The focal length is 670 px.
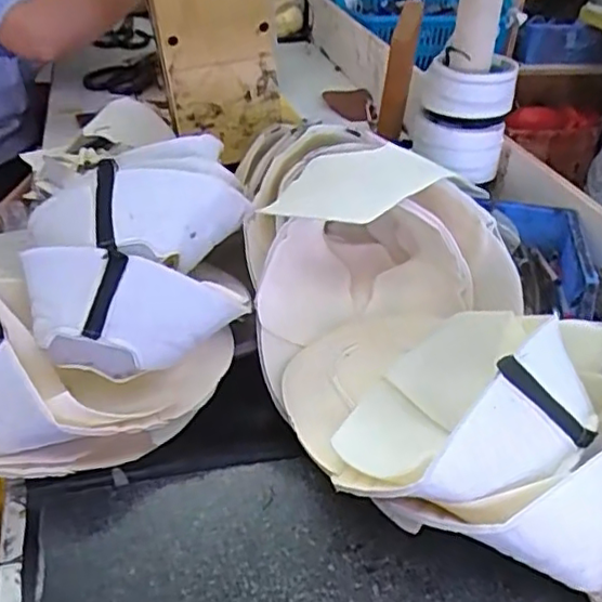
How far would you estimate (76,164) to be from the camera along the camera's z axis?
2.353 ft

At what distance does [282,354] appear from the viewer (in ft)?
1.68

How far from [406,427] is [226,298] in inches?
6.03

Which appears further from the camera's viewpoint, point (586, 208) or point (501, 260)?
point (586, 208)

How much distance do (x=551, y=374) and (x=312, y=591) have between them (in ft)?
0.61

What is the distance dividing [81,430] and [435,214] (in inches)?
11.55

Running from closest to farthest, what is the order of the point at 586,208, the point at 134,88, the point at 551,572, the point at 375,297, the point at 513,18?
the point at 551,572 → the point at 375,297 → the point at 586,208 → the point at 134,88 → the point at 513,18

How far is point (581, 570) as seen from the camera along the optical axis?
36.1 centimetres

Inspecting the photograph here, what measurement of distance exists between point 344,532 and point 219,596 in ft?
0.28

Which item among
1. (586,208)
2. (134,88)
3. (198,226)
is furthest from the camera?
(134,88)

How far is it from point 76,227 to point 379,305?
0.25 metres

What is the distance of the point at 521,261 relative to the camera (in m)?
0.64

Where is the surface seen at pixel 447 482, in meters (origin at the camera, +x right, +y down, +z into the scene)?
(0.080, 0.099, 0.366)

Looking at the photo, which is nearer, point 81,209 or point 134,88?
point 81,209

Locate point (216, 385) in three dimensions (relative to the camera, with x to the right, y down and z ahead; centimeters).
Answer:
(-6.2, 6.2, 49.5)

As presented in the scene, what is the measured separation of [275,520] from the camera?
0.42 metres

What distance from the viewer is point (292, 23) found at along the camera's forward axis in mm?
1384

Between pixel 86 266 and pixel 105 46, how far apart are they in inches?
37.12

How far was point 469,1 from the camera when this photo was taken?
2.214ft

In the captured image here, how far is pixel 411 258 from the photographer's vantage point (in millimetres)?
568

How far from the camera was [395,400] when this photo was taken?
47.2 centimetres

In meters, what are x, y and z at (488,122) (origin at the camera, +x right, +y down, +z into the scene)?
(0.205, -0.194, 0.735)

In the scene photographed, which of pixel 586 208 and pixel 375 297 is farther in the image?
pixel 586 208
